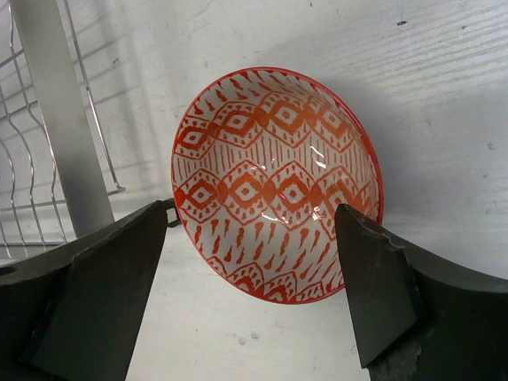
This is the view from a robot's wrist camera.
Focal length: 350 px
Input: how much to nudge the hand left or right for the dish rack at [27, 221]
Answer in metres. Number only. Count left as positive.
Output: +0.290
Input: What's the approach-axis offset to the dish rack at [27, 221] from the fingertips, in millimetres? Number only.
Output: 140
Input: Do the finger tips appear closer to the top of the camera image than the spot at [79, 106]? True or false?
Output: false
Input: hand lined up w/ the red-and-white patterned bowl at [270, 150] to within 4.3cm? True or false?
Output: true
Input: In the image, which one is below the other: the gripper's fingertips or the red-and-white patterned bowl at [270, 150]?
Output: the gripper's fingertips
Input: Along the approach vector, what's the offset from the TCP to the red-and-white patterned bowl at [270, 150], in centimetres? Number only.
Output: 6.5
